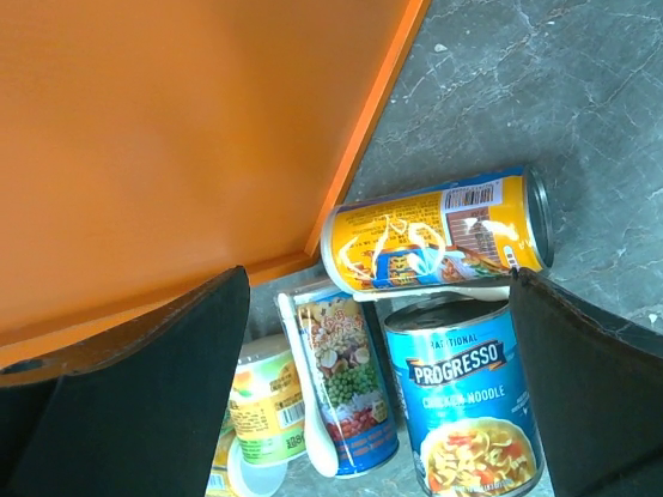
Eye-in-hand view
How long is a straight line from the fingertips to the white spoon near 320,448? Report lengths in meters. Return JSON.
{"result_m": 0.226}
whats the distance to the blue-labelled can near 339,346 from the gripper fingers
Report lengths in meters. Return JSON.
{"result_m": 0.207}
